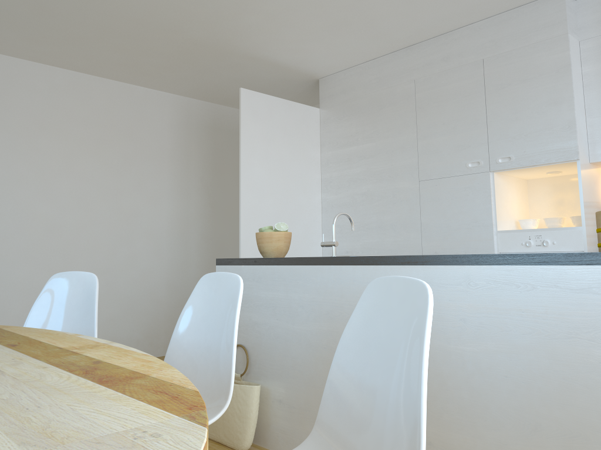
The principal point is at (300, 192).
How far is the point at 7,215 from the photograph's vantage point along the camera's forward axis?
432 cm

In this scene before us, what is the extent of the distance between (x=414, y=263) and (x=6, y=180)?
3722 mm

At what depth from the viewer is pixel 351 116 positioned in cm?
478

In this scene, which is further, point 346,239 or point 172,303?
point 172,303

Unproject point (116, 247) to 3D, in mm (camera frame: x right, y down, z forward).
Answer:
(-1748, 526, 4935)

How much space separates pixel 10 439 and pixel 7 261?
13.8ft

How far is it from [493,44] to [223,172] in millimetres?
3203

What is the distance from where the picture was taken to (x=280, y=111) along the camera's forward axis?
4.72 metres

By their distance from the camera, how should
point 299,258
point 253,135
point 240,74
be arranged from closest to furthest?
1. point 299,258
2. point 253,135
3. point 240,74

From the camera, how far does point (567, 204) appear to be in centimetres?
390

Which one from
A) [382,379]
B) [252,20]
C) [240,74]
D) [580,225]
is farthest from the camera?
[240,74]

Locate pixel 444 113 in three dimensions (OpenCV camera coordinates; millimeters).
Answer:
(1125, -615, 4073)

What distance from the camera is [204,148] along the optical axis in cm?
573

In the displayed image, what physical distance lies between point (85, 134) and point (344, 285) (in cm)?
349

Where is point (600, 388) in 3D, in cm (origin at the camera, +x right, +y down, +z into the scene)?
(89, 59, 155)

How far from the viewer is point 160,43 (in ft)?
13.9

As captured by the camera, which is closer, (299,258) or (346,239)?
(299,258)

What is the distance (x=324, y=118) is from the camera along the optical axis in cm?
503

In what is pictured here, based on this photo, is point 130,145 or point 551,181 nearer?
point 551,181

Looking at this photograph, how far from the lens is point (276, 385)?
8.48 feet

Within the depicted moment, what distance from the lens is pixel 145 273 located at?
5108 mm

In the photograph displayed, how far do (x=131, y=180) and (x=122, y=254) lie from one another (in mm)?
725

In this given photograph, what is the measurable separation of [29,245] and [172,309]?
4.98ft
